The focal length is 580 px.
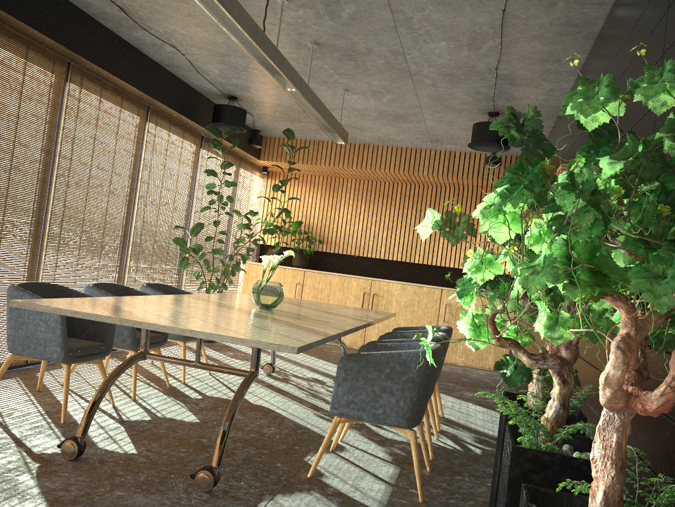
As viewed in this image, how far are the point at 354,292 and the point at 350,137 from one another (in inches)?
106

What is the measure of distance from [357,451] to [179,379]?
2.44m

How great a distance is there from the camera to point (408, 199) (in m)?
10.8

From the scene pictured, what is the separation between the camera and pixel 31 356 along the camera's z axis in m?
4.35

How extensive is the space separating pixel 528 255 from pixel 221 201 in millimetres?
7952

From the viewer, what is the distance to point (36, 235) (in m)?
5.68

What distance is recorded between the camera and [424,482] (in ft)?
13.0

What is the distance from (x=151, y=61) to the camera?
22.2 ft

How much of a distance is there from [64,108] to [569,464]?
5.75 meters

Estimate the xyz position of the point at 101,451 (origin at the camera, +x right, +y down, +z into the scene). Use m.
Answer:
(-1.53, 1.28, 3.78)

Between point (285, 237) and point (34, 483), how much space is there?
8295 millimetres

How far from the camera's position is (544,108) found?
674 cm

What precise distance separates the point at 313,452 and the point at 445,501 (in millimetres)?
1064

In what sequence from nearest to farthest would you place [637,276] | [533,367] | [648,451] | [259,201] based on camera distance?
[637,276] → [533,367] → [648,451] → [259,201]

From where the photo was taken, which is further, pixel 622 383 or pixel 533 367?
pixel 533 367

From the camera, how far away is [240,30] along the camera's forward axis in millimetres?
3986

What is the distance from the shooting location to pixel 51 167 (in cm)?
579

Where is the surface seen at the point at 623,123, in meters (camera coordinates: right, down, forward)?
(1.64, -0.74, 3.35)

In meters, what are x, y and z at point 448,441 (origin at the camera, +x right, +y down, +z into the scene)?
(0.96, 1.63, 5.06)

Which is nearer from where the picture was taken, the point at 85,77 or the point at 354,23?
the point at 354,23

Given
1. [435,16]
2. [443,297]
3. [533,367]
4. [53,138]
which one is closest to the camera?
[533,367]

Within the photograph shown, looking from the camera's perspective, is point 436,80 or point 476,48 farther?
point 436,80

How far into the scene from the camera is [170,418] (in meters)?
4.70
